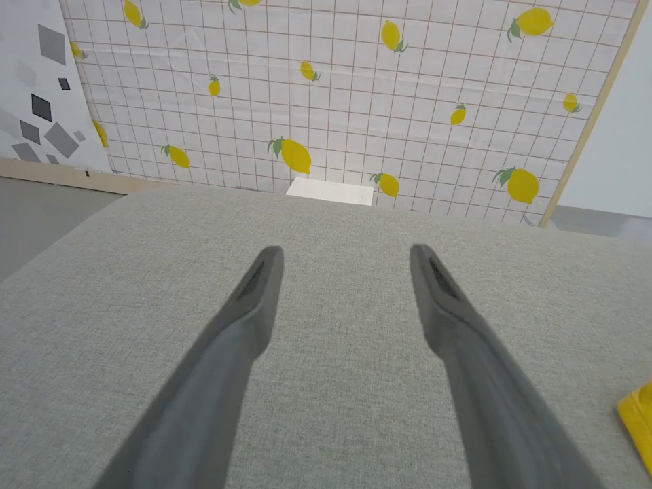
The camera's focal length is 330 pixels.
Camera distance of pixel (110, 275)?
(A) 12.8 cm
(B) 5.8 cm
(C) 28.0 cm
C
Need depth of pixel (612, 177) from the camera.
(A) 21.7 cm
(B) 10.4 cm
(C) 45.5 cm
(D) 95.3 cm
D
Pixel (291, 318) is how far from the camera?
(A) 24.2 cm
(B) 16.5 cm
A
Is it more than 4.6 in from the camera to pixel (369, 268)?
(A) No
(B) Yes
B
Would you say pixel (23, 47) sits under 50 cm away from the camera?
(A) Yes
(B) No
B
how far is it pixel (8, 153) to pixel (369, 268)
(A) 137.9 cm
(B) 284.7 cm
A
